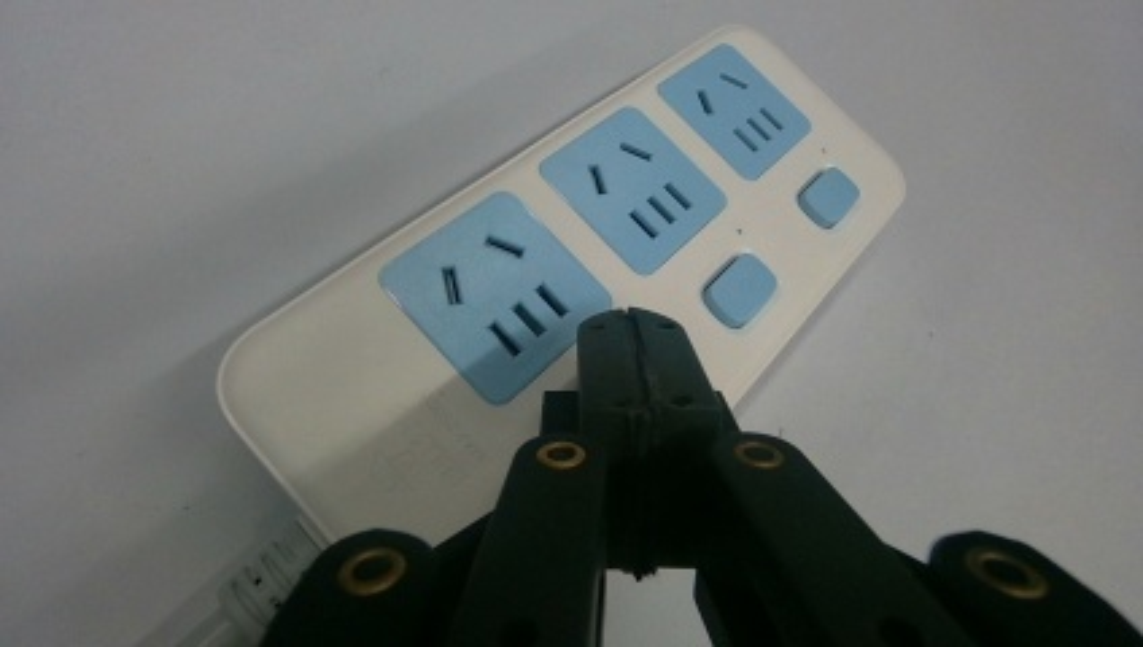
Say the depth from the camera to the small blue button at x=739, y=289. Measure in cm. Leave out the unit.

12.8

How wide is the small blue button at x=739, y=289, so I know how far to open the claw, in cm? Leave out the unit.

1.1

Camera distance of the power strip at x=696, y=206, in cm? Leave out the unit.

13.5

